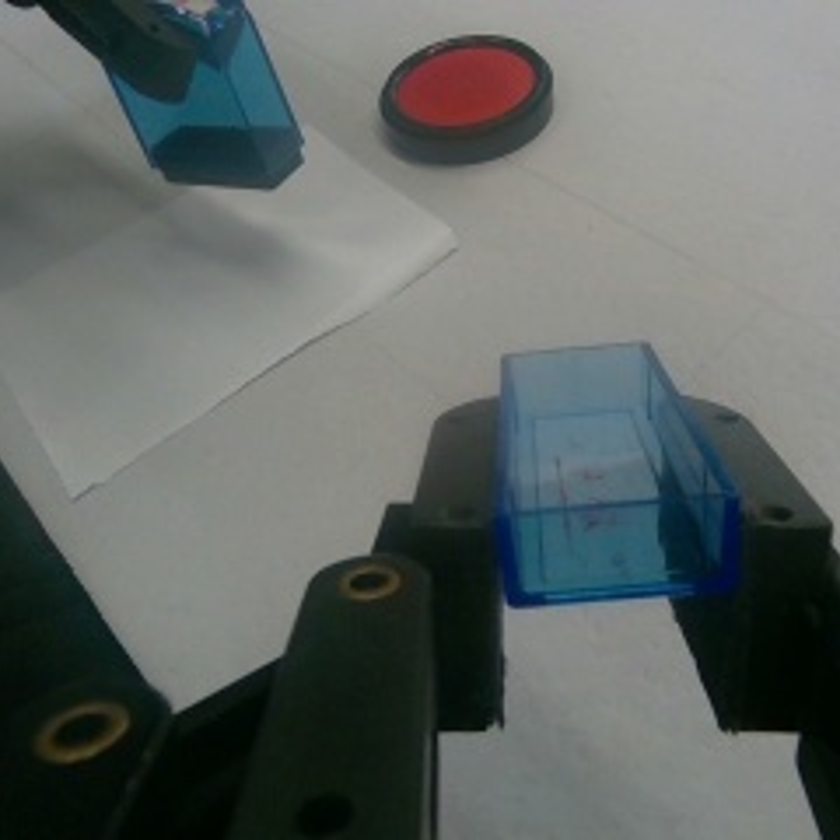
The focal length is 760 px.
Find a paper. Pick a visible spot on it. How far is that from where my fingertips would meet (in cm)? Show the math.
Where the fingertips would meet: at (576, 463), depth ~ 11.2 cm
Paper: at (166, 316), depth ~ 26.3 cm
Forward = object depth - fingertip depth = 26.3 - 11.2 = 15.1 cm
Right of the fingertips ~ -13.0 cm
Down from the fingertips ~ -4.2 cm
Straight-line distance = sqrt(forward**2 + right**2 + down**2) = sqrt(15.1**2 + (-13.0)**2 + (-4.2)**2) = 20.4 cm
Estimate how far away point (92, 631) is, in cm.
20.0
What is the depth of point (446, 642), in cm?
7.8
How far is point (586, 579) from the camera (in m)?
0.079
